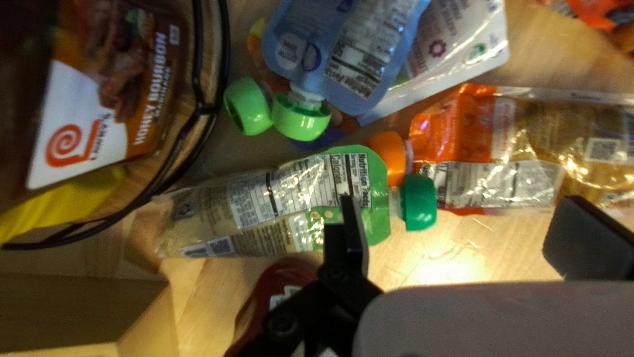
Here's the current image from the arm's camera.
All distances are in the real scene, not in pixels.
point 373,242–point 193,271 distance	0.13 m.
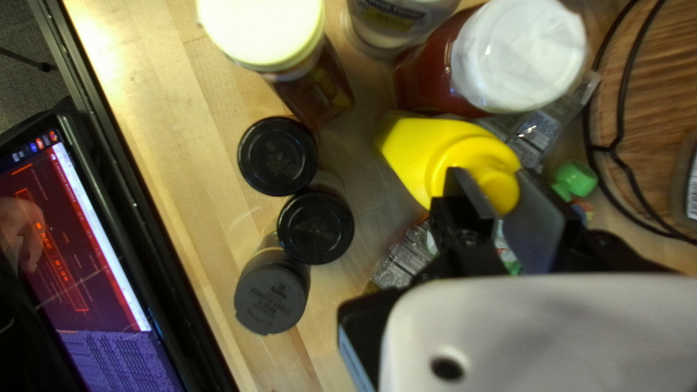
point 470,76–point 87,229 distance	0.31 m.
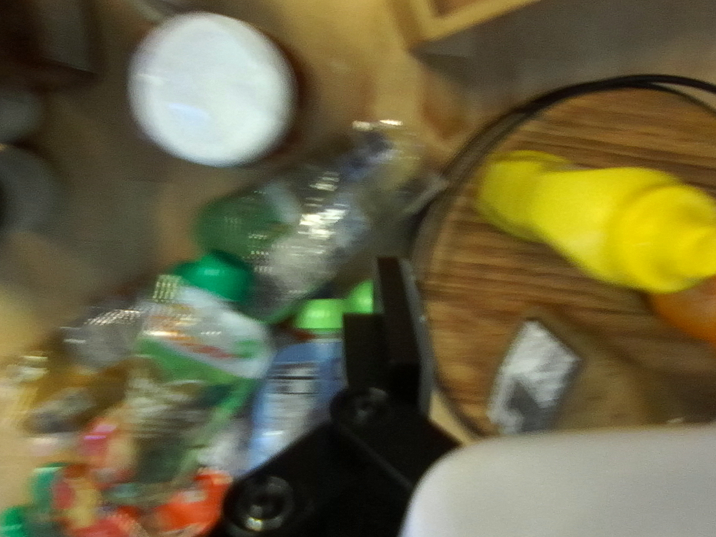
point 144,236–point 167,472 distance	0.14 m.
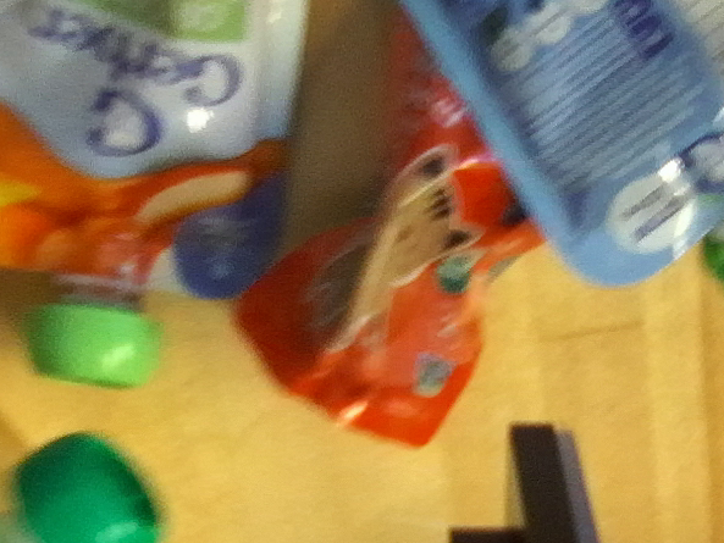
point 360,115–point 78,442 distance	0.11 m.
